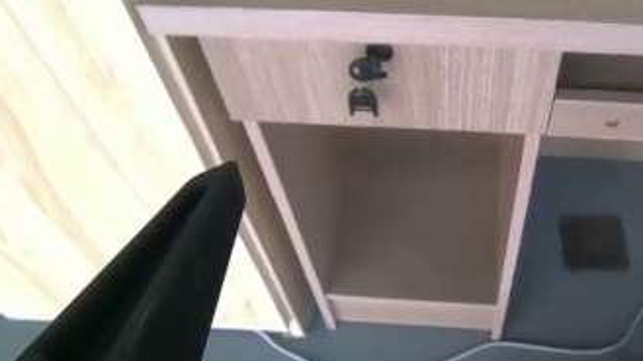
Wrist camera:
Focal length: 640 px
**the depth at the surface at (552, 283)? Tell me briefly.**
It's about 105.4 cm away.

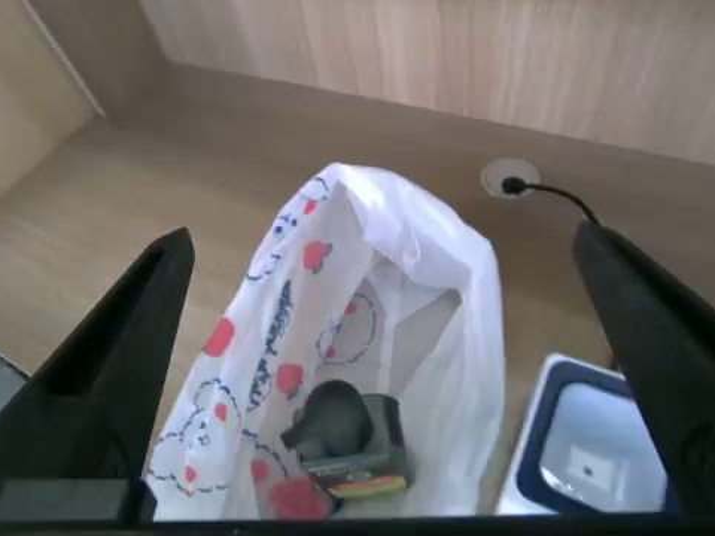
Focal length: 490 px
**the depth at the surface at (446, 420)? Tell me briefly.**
It's about 34.5 cm away.

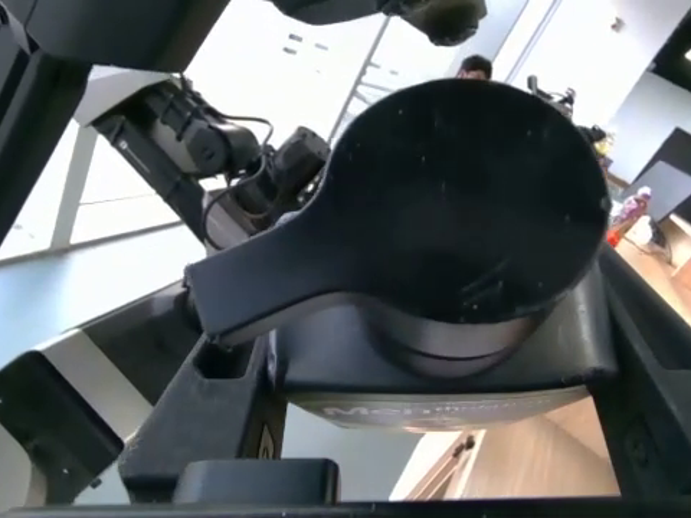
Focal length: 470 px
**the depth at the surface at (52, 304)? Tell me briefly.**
It's about 125.3 cm away.

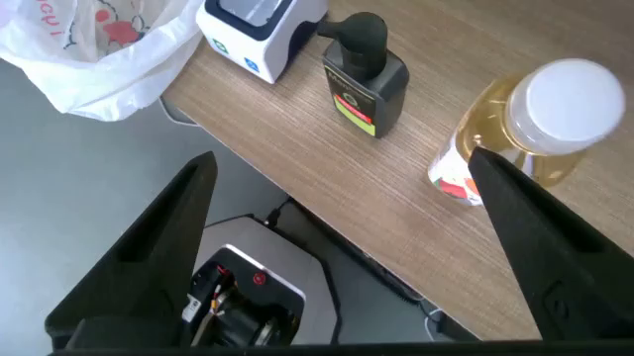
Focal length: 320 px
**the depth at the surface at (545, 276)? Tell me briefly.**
It's about 7.9 cm away.

